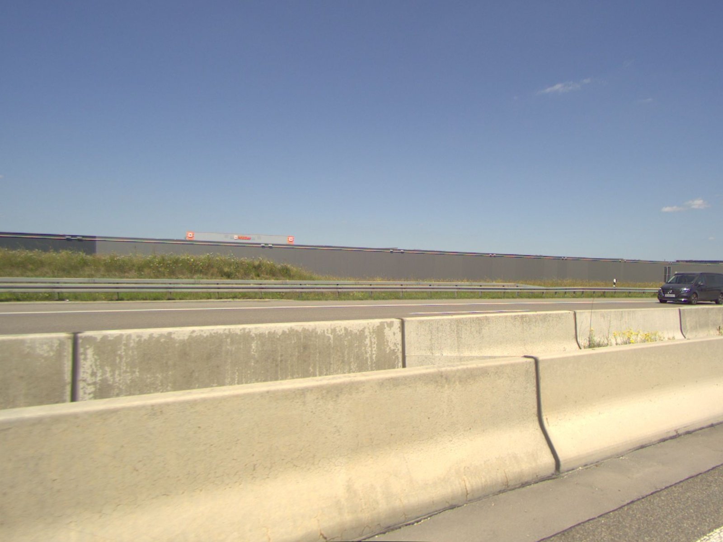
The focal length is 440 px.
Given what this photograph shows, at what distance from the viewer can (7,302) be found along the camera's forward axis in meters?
15.8

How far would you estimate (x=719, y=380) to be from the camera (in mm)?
5016

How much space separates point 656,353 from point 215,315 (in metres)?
10.9

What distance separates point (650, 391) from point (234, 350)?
424 centimetres

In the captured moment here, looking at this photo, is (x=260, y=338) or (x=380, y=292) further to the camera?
(x=380, y=292)

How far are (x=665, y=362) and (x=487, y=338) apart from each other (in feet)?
7.63

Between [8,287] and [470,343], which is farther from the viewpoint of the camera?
[8,287]

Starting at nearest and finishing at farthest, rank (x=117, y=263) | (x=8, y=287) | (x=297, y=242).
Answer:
(x=8, y=287) → (x=117, y=263) → (x=297, y=242)

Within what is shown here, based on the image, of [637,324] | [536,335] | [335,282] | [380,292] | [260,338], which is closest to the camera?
[260,338]

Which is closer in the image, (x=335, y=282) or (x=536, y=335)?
(x=536, y=335)

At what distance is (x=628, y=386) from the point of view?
419cm

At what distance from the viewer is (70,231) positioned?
5396cm

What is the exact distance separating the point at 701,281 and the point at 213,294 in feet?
94.7

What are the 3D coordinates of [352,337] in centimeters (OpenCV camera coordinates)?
(-11, 77, 536)

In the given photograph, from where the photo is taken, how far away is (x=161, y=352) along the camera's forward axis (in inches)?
172

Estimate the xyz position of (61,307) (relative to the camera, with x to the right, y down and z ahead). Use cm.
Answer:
(-967, 113, 1474)

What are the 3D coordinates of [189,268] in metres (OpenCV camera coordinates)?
(-8.71, -0.13, 22.95)

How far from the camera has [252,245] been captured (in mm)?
64612

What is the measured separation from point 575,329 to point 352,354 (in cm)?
429

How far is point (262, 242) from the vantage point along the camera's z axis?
6521 cm

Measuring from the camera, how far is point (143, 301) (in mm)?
17674

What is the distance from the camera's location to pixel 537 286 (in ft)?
99.7

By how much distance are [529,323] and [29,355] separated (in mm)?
6227
